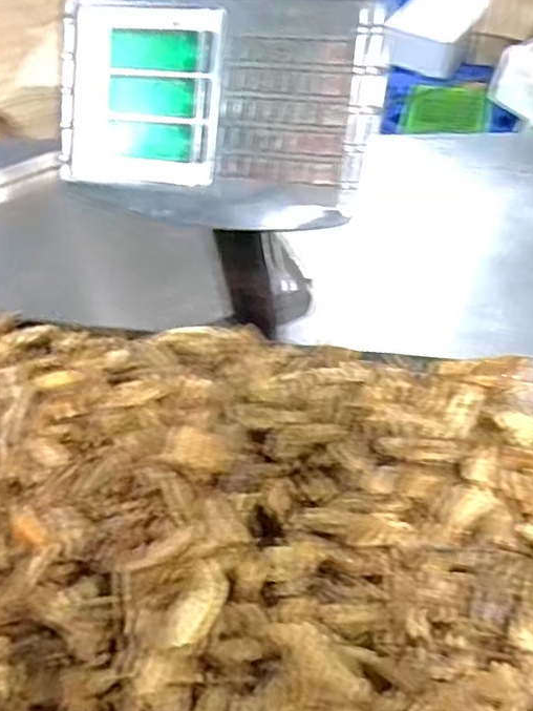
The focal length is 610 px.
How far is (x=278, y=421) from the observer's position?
49.3cm

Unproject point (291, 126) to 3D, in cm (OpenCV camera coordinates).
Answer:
(1.7, -15.9, 42.4)

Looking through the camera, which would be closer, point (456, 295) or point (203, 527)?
point (203, 527)

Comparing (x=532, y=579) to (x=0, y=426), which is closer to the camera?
(x=532, y=579)

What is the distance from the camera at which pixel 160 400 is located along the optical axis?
0.53 m

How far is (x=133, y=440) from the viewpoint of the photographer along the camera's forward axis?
1.650 feet

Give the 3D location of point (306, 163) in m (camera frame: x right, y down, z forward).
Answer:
(0.028, -0.134, 0.426)

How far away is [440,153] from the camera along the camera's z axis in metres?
0.88

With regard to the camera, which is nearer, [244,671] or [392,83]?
[244,671]

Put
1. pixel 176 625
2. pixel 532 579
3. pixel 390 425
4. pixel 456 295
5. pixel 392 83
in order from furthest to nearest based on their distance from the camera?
pixel 392 83 → pixel 456 295 → pixel 390 425 → pixel 532 579 → pixel 176 625

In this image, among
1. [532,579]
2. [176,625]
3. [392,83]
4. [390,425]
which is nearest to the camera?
[176,625]

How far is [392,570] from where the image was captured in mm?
450

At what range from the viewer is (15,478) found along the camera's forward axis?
0.49 metres

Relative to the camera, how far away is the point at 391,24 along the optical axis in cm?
182.4

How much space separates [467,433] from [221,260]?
27.0 centimetres

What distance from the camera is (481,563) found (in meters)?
0.45

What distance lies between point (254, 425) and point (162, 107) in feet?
0.82

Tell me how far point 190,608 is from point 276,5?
40.4cm

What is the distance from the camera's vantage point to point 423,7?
177.9 cm

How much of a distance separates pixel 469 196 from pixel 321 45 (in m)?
0.51

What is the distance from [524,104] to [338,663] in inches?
58.55

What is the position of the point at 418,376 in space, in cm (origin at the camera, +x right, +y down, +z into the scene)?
(13.8, 1.9, 55.8)
